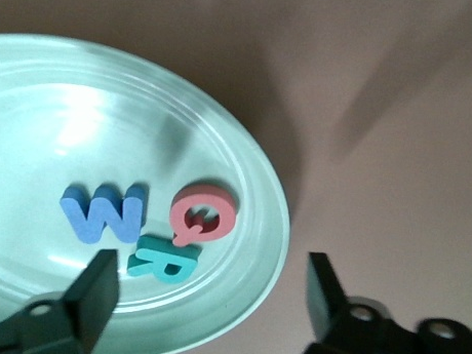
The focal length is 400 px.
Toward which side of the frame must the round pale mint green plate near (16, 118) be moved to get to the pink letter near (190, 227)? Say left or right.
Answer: right
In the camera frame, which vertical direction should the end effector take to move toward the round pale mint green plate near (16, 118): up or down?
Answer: up
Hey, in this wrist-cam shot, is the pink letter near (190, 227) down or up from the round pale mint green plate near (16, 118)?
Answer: down
